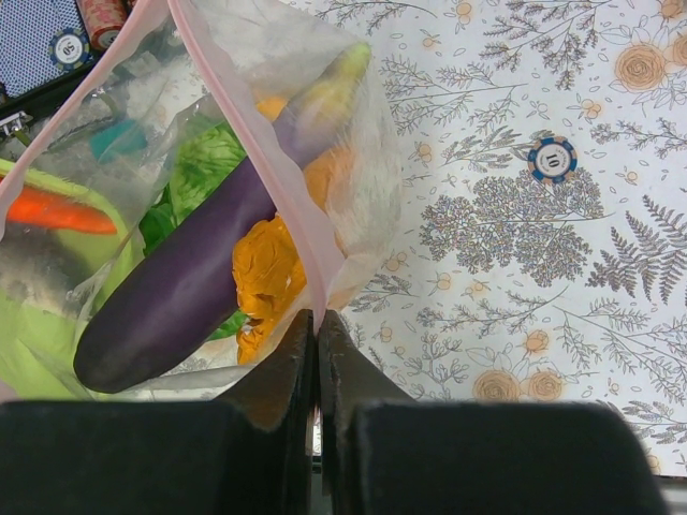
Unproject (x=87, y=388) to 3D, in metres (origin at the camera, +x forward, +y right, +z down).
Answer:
(0.216, -0.124, 0.063)

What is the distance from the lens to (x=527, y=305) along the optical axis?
0.409 meters

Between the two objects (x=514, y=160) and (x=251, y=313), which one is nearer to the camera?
(x=251, y=313)

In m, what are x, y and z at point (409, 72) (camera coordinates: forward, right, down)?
(0.424, 0.059, -0.167)

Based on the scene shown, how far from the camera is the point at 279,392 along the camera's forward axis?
82mm

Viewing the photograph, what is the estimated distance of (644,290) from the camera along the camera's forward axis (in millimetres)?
401

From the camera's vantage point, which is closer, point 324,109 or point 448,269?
point 324,109

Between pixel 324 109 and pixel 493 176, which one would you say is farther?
pixel 493 176

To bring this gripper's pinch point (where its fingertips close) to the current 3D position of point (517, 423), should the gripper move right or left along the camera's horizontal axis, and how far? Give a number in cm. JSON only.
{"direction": "right", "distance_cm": 2.1}

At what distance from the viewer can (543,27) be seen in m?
0.415

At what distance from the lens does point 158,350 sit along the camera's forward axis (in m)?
0.205

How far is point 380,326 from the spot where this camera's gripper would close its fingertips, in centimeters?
27.7

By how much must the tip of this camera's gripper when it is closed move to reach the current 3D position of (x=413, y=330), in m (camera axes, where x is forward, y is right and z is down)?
(0.268, 0.071, 0.046)

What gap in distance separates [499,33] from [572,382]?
311mm

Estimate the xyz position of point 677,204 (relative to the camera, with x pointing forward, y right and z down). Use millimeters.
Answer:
(401, 280, -44)

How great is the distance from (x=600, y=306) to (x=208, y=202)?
351 mm

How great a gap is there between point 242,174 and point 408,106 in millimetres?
272

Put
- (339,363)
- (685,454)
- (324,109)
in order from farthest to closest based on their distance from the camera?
1. (685,454)
2. (324,109)
3. (339,363)

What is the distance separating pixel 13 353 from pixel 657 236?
45.7 cm

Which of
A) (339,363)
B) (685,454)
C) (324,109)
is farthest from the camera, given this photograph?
(685,454)

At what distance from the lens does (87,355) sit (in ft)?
0.683

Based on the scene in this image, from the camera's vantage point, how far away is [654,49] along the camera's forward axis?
40.6cm

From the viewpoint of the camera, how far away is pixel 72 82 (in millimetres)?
415

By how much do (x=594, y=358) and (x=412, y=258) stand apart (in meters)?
0.175

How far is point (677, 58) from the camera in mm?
404

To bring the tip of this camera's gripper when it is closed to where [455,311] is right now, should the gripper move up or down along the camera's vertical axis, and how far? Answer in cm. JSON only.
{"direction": "down", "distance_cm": 2.8}

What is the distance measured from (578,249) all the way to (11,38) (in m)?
0.561
